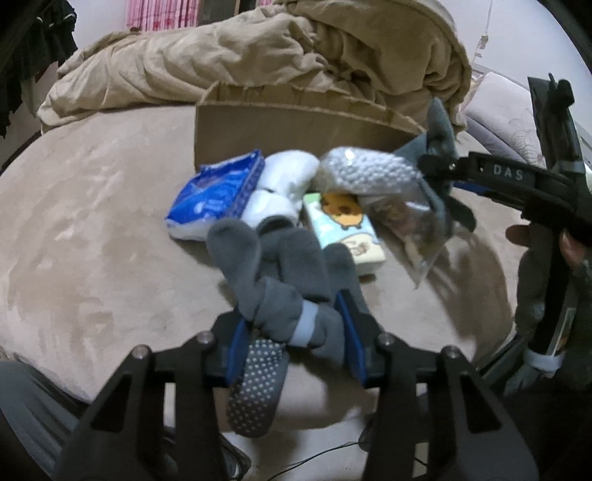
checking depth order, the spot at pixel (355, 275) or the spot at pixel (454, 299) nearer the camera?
The spot at pixel (355, 275)
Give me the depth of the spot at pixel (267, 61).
312 mm
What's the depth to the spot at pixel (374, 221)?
197 mm
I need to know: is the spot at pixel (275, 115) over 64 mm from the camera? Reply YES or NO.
YES
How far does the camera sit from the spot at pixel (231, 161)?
155 mm
